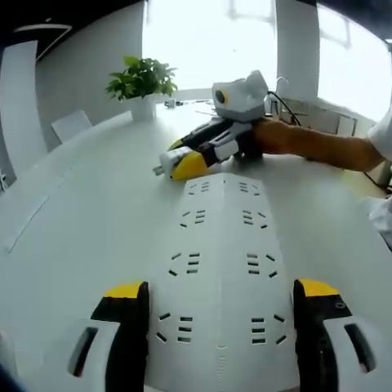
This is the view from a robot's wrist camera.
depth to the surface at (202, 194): 0.17 m.
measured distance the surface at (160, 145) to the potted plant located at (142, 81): 0.51 m.
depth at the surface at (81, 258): 0.15 m.
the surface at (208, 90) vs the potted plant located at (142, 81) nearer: The potted plant located at (142, 81).
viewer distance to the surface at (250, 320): 0.07 m.
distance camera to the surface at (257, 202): 0.16 m.
